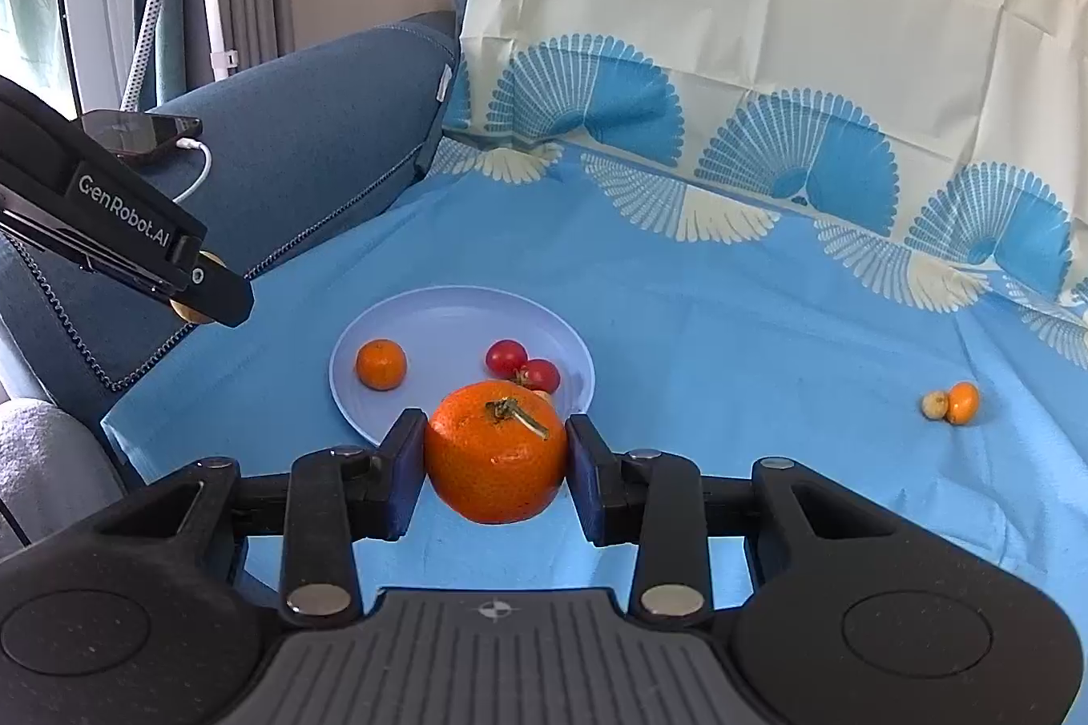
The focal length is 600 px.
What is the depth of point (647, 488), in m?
0.094
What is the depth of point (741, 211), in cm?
67.7
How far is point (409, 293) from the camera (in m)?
0.498
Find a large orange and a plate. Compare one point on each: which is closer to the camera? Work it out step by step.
Large orange: at (497, 469), depth ≈ 11.5 cm
Plate: at (444, 328), depth ≈ 49.3 cm
Compare the depths: 11.5 < 49.3
Closer to the camera: large orange
